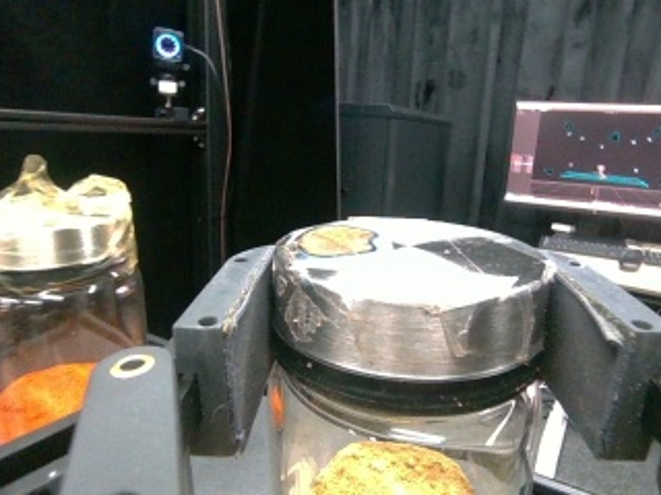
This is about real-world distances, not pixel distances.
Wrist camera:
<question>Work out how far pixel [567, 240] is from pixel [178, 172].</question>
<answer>1.42 metres</answer>
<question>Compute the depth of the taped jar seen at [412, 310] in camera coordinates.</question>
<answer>0.07 metres</answer>
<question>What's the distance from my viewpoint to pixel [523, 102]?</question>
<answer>1.77 metres</answer>
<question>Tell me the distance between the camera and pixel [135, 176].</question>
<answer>1.25 metres</answer>
